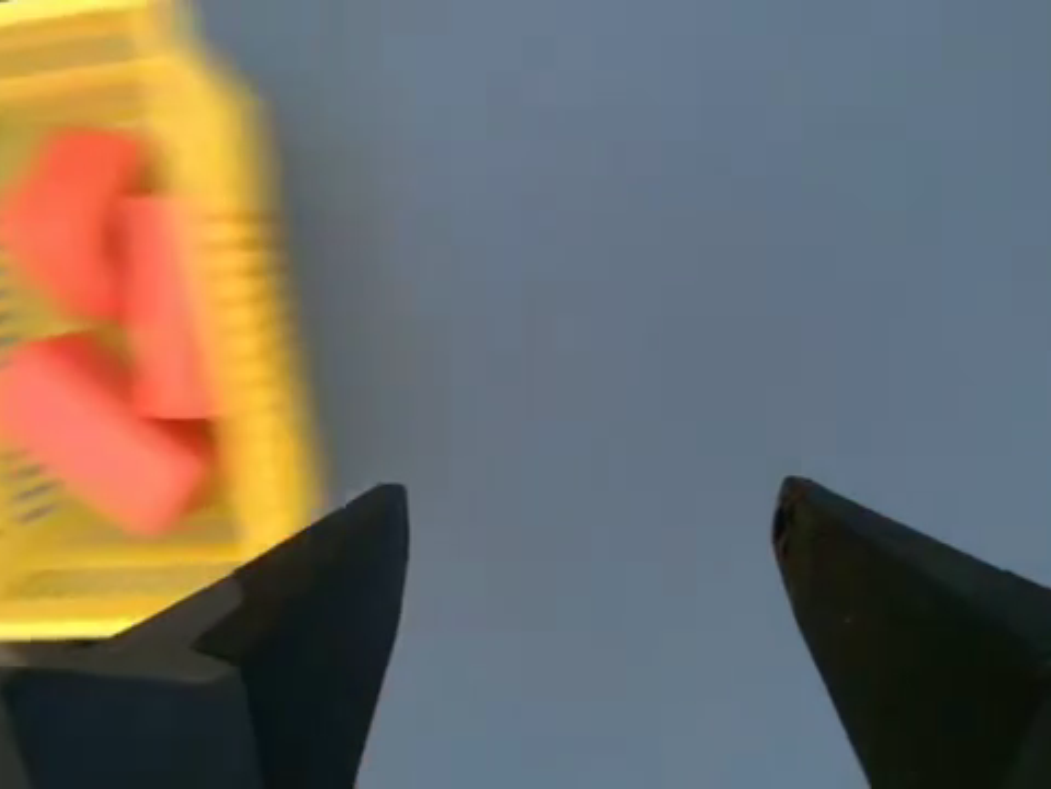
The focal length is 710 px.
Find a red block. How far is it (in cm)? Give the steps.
Pixel: (130, 461)
Edges: (9, 359), (194, 503)
Apparent size = √((194 - 9)² + (503 - 359)²) = 234 px
Actual size ≈ 6.8 cm
Depth = focal length × actual size / apparent size = 710 × 6.8 / 234 = 20.6 cm
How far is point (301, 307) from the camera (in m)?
0.222
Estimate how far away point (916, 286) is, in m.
0.197
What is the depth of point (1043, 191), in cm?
18.7
